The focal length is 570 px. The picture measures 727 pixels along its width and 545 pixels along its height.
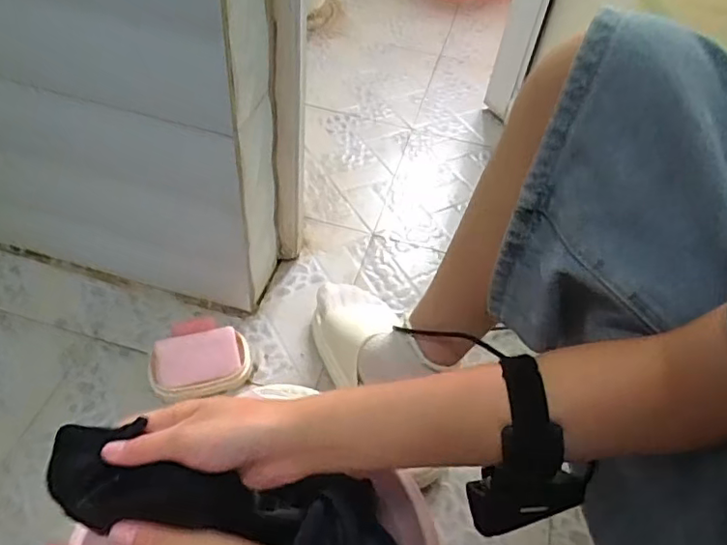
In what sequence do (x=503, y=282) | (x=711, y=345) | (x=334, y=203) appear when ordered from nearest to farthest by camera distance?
(x=711, y=345) < (x=503, y=282) < (x=334, y=203)

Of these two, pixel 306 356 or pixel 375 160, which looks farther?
pixel 375 160

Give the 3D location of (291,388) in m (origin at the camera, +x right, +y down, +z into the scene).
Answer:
(-0.072, 0.117, 0.572)

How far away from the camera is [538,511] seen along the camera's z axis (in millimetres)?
360

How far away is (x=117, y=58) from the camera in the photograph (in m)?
0.536

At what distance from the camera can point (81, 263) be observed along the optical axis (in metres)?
0.828

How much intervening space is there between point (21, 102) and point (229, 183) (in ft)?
0.765

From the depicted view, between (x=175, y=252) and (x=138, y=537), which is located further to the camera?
(x=175, y=252)

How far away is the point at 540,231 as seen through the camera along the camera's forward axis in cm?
41.5

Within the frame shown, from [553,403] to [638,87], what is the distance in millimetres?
197

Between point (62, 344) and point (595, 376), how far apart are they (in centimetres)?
67.2

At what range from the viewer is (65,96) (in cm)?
58.3

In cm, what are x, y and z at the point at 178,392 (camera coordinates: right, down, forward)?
(-22.2, 14.4, 68.2)

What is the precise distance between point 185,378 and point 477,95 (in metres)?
0.902

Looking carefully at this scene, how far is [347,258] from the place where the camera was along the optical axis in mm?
885

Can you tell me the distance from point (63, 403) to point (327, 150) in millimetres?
620

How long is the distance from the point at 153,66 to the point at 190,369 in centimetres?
35.0

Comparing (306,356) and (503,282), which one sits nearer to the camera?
(503,282)

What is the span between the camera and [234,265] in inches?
29.40

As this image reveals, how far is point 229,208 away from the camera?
0.670m

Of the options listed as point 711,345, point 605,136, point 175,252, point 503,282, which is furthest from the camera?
point 175,252

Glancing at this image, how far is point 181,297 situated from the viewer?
0.801m

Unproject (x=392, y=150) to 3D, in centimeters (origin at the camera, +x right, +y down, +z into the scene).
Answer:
(5.5, -23.7, 110.5)
